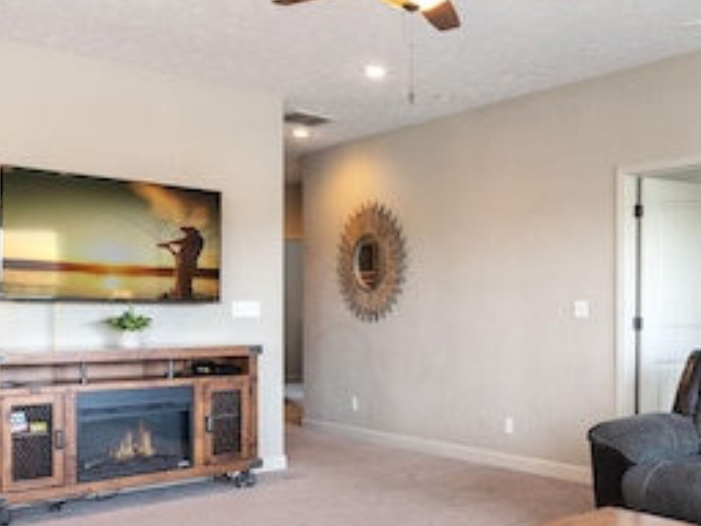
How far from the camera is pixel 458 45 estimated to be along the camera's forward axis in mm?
4951

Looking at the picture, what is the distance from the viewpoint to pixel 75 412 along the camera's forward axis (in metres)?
5.06

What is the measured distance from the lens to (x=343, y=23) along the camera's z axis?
4.73 meters

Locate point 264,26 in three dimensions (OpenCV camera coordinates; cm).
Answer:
(-42, -128, 484)

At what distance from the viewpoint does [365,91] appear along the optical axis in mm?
6113

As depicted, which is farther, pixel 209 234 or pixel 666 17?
pixel 209 234

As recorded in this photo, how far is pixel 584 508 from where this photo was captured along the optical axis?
15.0ft

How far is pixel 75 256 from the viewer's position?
5.43 m

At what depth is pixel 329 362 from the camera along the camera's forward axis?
25.8 ft

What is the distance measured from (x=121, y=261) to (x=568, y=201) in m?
2.87

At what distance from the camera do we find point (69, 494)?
5.00 metres

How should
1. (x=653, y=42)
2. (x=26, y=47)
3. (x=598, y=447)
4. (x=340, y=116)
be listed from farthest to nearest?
(x=340, y=116)
(x=26, y=47)
(x=653, y=42)
(x=598, y=447)

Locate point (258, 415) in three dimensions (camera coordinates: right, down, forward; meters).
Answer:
(-0.58, 1.04, 5.85)

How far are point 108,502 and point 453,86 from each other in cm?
343

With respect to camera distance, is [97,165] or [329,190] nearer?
[97,165]

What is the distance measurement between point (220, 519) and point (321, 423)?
10.6ft

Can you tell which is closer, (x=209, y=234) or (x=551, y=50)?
(x=551, y=50)

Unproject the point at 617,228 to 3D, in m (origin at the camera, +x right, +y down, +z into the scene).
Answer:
(1.72, -0.23, 5.18)

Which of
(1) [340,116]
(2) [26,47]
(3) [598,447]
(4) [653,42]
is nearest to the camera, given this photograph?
(3) [598,447]

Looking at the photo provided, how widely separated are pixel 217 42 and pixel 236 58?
13.2 inches

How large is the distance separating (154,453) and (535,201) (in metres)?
2.97

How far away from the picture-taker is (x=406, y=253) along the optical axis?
22.9 feet

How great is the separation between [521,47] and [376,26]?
0.86 m
